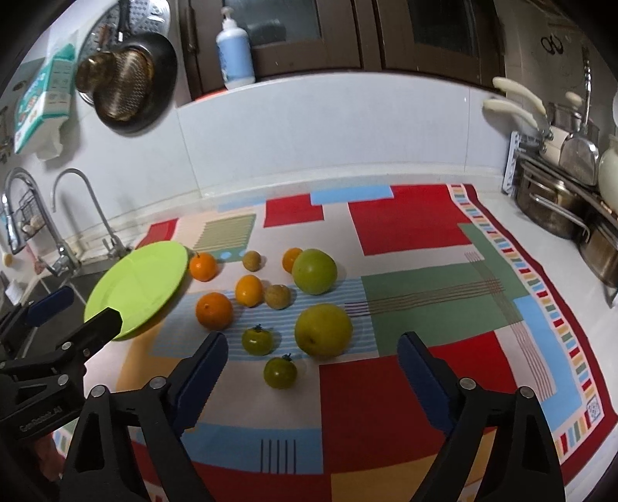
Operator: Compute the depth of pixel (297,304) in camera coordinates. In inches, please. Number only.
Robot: 10.3
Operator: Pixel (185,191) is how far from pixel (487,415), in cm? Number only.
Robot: 56.3
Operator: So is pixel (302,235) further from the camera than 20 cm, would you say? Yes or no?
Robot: yes
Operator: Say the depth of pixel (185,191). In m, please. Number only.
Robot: 0.451
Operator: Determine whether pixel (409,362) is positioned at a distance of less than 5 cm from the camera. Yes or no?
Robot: no
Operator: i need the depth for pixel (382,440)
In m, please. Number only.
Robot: 0.142
